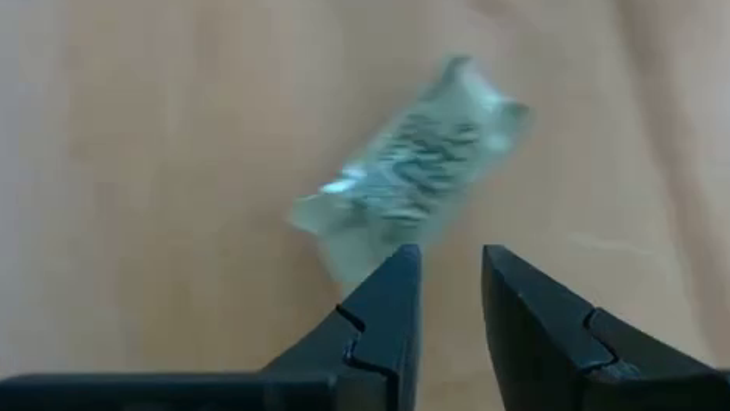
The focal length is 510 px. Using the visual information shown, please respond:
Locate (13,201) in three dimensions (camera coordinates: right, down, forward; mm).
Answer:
(-75, -1, 116)

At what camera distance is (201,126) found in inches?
4.68

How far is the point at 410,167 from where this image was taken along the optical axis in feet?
0.372

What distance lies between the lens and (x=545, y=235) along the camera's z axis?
12.1 centimetres

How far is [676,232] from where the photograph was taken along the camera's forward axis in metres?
0.122

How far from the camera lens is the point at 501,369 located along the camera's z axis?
90mm

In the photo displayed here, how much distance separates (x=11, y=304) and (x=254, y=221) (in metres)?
0.053

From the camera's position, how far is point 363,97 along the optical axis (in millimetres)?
121

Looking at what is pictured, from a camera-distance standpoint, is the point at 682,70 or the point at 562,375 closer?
the point at 562,375

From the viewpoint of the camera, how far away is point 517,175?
12.1 centimetres

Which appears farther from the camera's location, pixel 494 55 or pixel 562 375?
pixel 494 55

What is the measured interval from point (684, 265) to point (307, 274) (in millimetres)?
94

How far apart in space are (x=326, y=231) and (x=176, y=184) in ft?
0.115

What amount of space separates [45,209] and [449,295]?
0.299 ft

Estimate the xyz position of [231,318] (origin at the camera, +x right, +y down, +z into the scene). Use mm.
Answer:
(-29, 25, 117)

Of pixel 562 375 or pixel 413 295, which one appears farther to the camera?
pixel 413 295

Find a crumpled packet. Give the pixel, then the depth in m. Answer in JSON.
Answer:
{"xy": [410, 168], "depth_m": 0.113}

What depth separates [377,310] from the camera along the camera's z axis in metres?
0.076
